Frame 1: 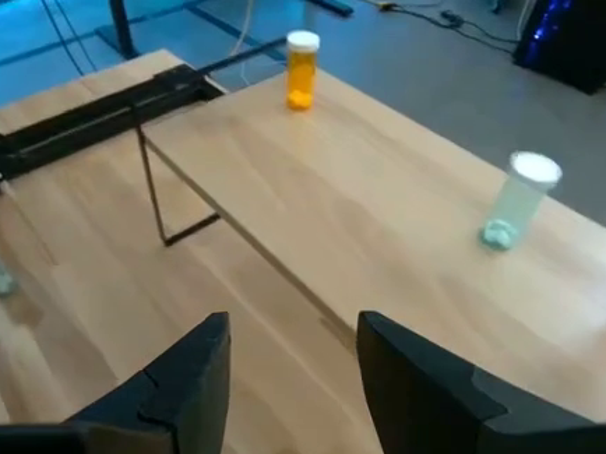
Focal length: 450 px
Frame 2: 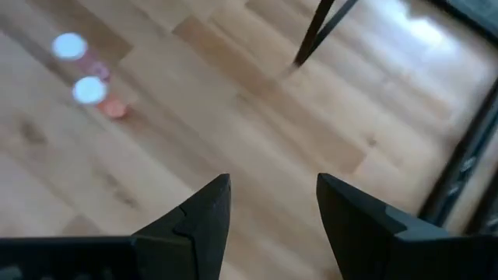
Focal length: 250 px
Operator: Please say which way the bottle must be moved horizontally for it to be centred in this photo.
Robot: right
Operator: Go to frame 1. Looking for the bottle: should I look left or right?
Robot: right
